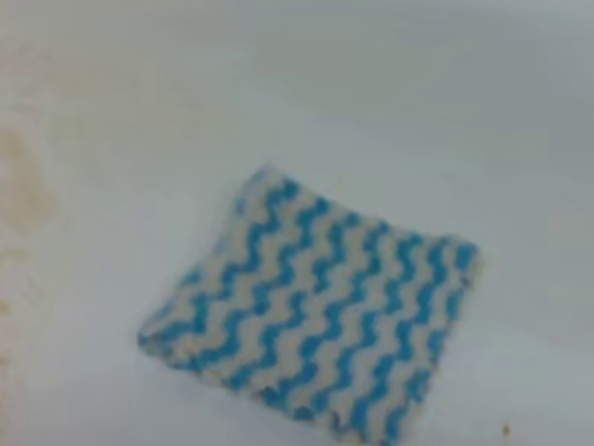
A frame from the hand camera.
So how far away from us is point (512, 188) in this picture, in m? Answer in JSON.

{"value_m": 0.409}

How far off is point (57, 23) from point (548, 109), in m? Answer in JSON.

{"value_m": 0.257}

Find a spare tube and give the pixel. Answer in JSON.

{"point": null}

